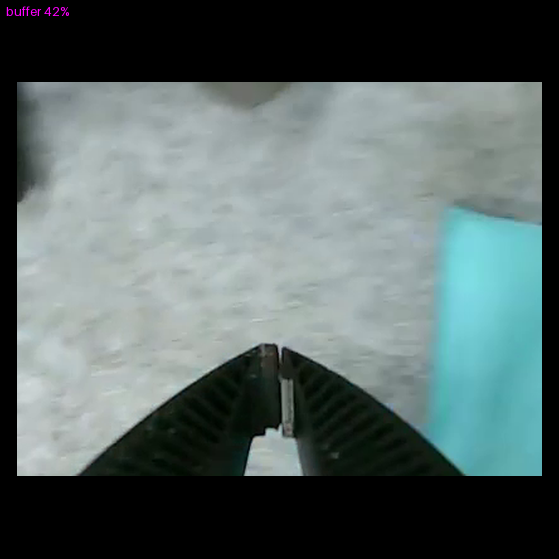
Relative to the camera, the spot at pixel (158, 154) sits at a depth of 19cm.
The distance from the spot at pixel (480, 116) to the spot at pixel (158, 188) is 11cm.
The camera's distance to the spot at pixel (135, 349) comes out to 22cm.
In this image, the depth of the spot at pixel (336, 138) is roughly 18cm.
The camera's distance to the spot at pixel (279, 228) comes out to 20cm.
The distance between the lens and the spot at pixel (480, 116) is 18cm.
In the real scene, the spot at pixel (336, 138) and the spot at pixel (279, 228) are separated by 4cm, point to point.
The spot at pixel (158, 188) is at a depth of 19cm.
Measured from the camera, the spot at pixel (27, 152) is 19cm away.
